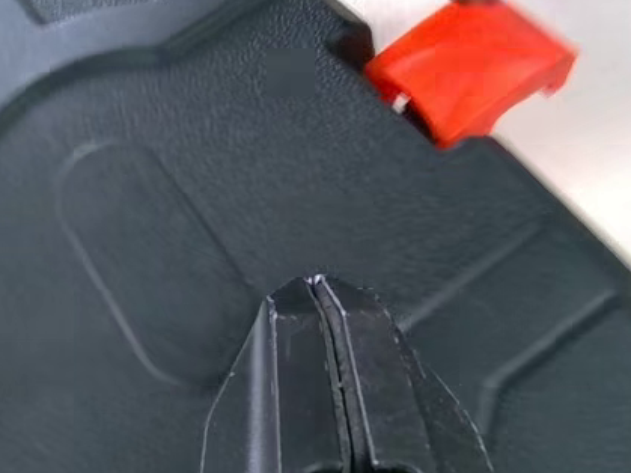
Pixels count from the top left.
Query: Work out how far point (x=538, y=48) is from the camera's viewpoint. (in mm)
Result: around 138 mm
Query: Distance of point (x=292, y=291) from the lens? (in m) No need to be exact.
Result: around 0.09 m
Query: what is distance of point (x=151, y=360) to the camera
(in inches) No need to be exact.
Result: around 4 in
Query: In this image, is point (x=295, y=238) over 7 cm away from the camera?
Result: yes
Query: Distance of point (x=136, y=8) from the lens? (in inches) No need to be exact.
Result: around 6 in
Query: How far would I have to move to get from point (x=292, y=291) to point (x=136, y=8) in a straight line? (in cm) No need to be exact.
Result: around 10 cm
